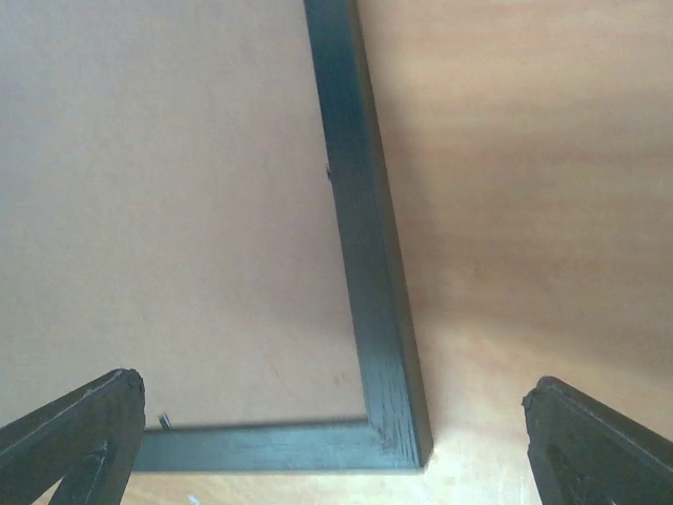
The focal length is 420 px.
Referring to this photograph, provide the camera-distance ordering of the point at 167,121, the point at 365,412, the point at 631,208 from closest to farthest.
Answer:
the point at 631,208 → the point at 365,412 → the point at 167,121

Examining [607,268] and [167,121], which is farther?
[167,121]

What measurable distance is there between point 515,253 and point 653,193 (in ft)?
0.17

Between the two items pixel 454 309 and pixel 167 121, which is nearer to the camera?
pixel 454 309

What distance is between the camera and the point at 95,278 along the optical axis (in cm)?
24.7

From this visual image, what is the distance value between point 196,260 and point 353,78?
12.2cm

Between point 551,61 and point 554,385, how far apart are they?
0.14m

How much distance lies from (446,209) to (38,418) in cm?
15.0

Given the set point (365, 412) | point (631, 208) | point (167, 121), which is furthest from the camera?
point (167, 121)

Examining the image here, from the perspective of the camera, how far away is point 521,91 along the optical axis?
0.546 ft

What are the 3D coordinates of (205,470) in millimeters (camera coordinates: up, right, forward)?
(-108, -62, 200)

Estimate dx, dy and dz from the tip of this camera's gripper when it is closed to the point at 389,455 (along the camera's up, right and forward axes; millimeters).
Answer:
(-48, 22, 68)

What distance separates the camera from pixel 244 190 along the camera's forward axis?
0.21 metres

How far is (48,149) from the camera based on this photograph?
27.2 centimetres

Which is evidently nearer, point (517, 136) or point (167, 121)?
point (517, 136)

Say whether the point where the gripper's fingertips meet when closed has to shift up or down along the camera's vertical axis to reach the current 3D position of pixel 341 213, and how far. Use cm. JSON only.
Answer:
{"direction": "up", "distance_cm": 5.0}

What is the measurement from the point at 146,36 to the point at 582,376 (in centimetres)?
28.6

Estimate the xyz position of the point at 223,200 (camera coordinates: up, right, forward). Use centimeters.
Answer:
(2.6, -5.8, 21.7)

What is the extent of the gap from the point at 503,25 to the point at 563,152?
60 millimetres

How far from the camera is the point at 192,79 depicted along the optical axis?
23.1 cm

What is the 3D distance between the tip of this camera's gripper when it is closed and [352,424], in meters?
0.09

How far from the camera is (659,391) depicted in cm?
14.2

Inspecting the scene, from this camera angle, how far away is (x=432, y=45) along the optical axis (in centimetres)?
18.1

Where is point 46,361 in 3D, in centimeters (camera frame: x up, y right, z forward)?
(-7.0, -18.1, 25.8)

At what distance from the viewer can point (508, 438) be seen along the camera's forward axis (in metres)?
0.16

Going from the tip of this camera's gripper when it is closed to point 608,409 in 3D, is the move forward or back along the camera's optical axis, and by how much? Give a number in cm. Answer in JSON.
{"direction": "back", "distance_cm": 2.2}

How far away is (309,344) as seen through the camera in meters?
0.19
